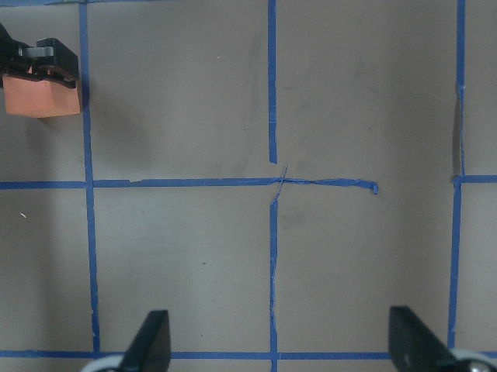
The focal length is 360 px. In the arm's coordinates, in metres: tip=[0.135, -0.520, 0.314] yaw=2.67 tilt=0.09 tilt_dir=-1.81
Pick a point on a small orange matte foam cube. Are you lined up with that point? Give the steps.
Small orange matte foam cube: pixel (43, 98)
Where the gripper would land: (267, 227)
Error right in the picture ≈ -0.252 m
Error up in the picture ≈ 0.162 m
Picture right, in the arm's axes = (cos(yaw), sin(yaw)) = (cos(2.67), sin(2.67)) = (-0.891, 0.454)
Picture up, in the arm's axes = (-sin(yaw), cos(yaw)) = (-0.454, -0.891)
Move = error right × picture right + error up × picture up = -0.252 × (-0.891, 0.454) + 0.162 × (-0.454, -0.891) = (0.151, -0.259) m
Target = tip + move = (0.135, -0.520) + (0.151, -0.259) = (0.286, -0.779) m
Distance to move = √(0.151² + (-0.259)²) = 0.300 m
Lined up (within 0.02 m)? 0.300 ≥ 0.02, so no
